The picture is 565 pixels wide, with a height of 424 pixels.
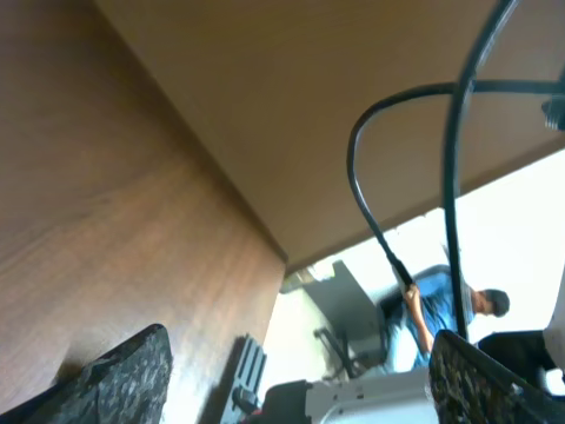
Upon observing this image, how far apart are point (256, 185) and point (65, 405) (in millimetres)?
906

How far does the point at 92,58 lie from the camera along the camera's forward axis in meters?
0.732

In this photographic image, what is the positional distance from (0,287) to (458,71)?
824 millimetres

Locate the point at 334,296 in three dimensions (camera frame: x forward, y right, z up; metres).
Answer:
(3.056, 0.425, -0.677)

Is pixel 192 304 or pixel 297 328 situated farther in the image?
pixel 297 328

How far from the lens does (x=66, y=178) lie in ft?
1.798

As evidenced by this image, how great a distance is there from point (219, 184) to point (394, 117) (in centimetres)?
42.5

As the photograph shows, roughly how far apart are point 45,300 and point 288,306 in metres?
2.407

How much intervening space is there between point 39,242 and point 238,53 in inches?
22.06

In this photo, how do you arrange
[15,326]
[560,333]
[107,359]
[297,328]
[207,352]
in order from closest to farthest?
[107,359], [560,333], [15,326], [207,352], [297,328]

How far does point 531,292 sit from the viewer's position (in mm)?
2392

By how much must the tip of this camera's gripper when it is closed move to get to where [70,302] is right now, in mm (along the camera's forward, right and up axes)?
(370, -255, -72)

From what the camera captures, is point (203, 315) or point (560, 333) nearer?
point (560, 333)

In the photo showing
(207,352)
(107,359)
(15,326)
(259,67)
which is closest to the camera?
(107,359)

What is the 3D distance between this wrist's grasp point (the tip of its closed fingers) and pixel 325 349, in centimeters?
300.5

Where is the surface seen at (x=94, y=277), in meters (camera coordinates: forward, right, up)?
(0.508, -0.241, -0.084)

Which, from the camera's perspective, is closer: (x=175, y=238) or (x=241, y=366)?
(x=241, y=366)

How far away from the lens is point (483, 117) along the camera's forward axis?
0.775 meters

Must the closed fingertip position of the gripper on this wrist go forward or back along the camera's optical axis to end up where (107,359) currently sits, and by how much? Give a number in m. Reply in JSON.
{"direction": "back", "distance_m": 0.019}

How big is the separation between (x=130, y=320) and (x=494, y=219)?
2.334 metres

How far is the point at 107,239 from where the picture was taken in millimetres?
556

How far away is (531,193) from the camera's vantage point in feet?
7.076

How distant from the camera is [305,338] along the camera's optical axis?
8.957 ft

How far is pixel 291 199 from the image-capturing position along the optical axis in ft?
3.141

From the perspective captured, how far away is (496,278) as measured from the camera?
2.434 meters

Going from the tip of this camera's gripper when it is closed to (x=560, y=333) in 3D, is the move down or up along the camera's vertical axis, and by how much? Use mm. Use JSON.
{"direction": "down", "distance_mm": 83}

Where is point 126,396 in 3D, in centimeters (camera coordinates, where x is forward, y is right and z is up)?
(7.7, -3.1, -3.6)
